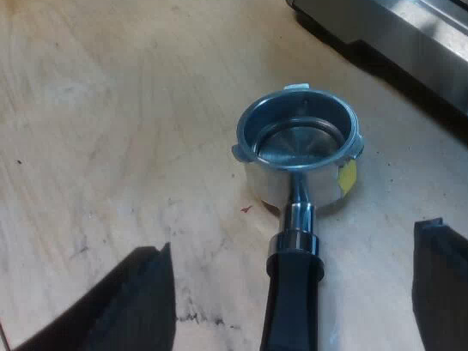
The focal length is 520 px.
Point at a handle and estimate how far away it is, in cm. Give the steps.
Location: (296, 271)
Opposite edges: (268, 299), (317, 303)
Apparent size = √((317 - 268)² + (303 - 299)²) = 49 px
Real size ≈ 2.0 cm
Depth = focal length × real size / apparent size = 520 × 2.0 / 49 = 21.2 cm
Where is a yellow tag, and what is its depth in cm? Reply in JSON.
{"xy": [348, 171], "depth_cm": 24.8}
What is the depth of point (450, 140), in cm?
29.8
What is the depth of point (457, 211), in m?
0.27
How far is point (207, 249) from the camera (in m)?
0.26
